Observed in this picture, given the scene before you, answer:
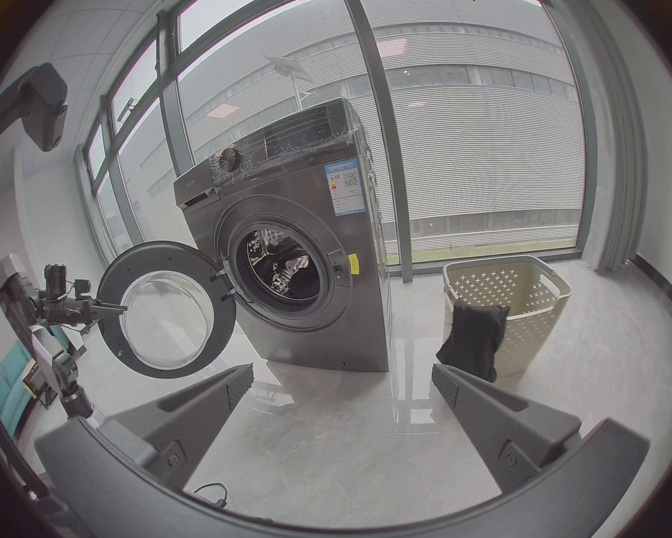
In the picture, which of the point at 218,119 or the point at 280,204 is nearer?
the point at 280,204

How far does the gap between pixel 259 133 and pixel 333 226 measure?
275 mm

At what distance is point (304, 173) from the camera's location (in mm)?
378

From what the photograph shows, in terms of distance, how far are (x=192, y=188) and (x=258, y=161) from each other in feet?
0.848

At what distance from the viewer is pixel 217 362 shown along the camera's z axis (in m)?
0.872

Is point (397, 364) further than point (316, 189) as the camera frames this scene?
Yes

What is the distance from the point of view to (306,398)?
639mm

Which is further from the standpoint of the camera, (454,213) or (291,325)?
(454,213)

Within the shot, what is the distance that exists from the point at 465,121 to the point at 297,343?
1.377m

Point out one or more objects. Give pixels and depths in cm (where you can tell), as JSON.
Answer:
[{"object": "basket", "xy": [523, 296]}, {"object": "garment", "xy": [473, 337], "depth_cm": 38.5}]

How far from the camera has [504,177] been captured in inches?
32.88

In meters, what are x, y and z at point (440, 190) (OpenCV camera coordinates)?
(0.607, -0.458, 0.982)

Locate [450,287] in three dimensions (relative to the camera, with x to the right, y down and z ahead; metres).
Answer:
(0.321, 0.051, 0.492)

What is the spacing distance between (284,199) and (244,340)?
0.910m

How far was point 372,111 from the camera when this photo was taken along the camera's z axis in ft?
2.666

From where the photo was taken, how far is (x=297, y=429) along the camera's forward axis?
1.752 ft

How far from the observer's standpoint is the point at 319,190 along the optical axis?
1.278 ft

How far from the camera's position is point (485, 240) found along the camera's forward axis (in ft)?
3.438
